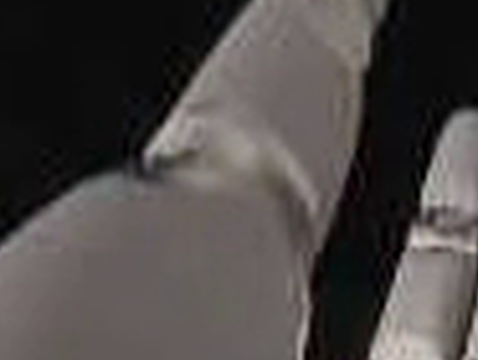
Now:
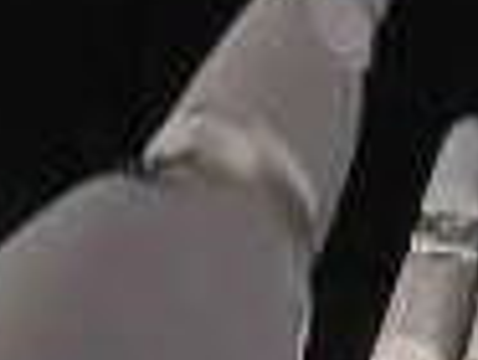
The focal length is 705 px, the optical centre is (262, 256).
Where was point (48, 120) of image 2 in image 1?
[80, 99]
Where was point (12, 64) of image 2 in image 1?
[44, 44]
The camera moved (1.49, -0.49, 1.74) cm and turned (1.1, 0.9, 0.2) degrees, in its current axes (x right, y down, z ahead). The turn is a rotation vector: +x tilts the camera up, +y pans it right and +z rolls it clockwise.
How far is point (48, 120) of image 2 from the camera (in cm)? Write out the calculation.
In image 1: (80, 99)
Lens distortion: too large to triangulate
Depth by eye: about 65.1 cm
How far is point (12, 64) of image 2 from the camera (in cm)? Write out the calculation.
In image 1: (44, 44)
Lens distortion: too large to triangulate
Depth by eye: about 67.0 cm
